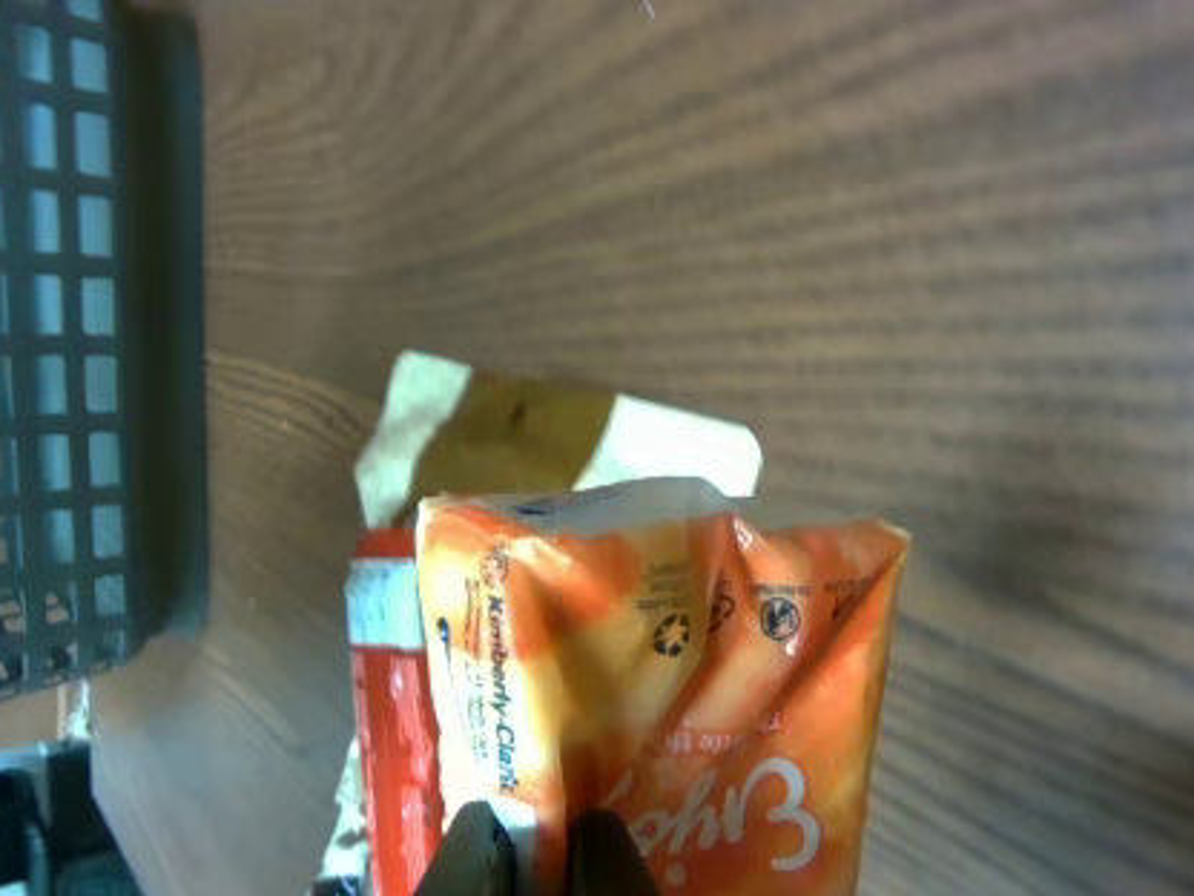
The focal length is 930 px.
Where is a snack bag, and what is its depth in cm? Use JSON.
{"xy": [655, 633], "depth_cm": 8.9}
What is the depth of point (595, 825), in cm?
8.6
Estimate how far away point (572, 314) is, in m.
0.243
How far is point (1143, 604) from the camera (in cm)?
14.1
